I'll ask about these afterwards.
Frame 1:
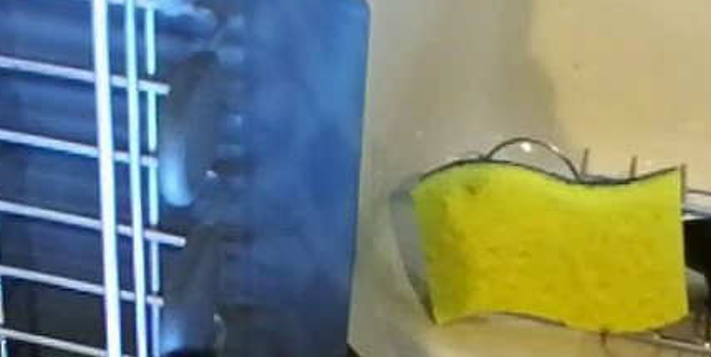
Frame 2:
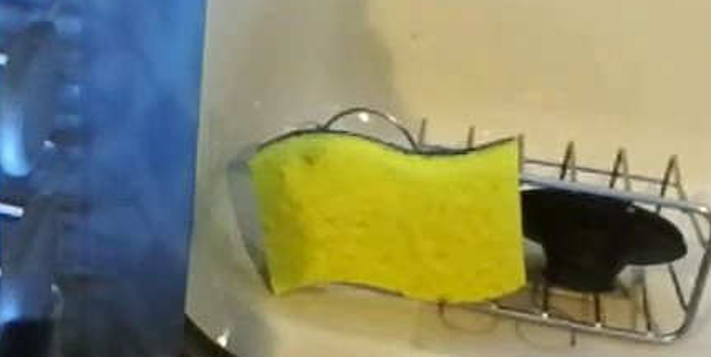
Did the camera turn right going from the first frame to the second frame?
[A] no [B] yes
B
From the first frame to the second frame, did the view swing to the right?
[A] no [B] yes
B
